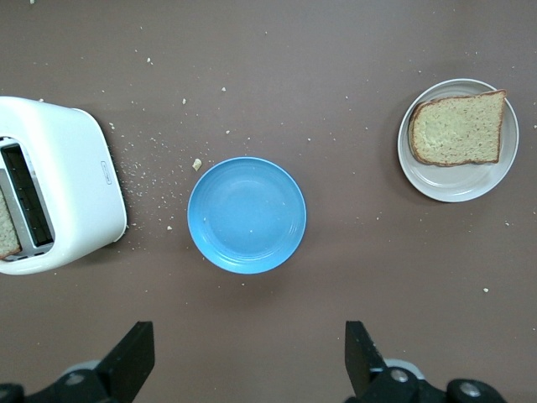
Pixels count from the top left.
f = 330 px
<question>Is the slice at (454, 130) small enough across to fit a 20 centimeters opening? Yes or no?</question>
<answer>Yes</answer>
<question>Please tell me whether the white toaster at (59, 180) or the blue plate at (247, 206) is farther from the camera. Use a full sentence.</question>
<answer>Between the white toaster at (59, 180) and the blue plate at (247, 206), the more distant from the lens is the blue plate.</answer>
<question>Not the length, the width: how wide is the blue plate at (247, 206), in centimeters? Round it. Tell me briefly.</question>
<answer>The blue plate at (247, 206) is roughly 20 centimeters across.</answer>
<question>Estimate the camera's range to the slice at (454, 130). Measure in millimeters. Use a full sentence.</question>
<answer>The slice at (454, 130) lies at roughly 517 millimeters from the camera.</answer>
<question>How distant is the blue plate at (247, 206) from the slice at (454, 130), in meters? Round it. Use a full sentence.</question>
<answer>The distance from the slice at (454, 130) to the blue plate at (247, 206) is 0.36 meters.</answer>
